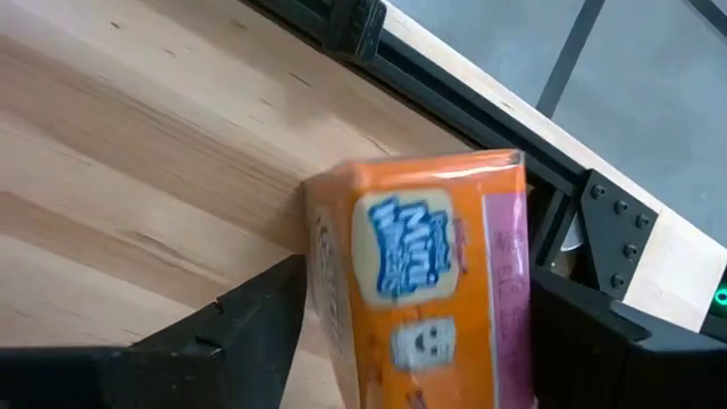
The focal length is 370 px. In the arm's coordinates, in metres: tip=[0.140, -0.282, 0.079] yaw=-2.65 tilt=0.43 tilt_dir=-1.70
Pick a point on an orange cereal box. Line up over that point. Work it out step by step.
Orange cereal box: pixel (417, 259)
Where the gripper would land: (406, 267)
Gap right in the picture ≈ -0.011 m (measured parallel to the ground, though from here the point appears right of the landing spot)
Gap up in the picture ≈ 0.008 m
Picture right, in the arm's axes = (cos(yaw), sin(yaw)) = (cos(-2.65), sin(-2.65)) = (-0.882, -0.472)
Picture up, in the arm's axes = (-sin(yaw), cos(yaw)) = (0.472, -0.882)
Move = gap right × picture right + gap up × picture up = -0.011 × (-0.882, -0.472) + 0.008 × (0.472, -0.882) = (0.013, -0.002) m
Goal = tip + move = (0.140, -0.282) + (0.013, -0.002) = (0.153, -0.284) m
Distance to move = √(0.013² + (-0.002)²) = 0.013 m
Lined up before the move (within 0.02 m)? 0.013 < 0.02, so yes
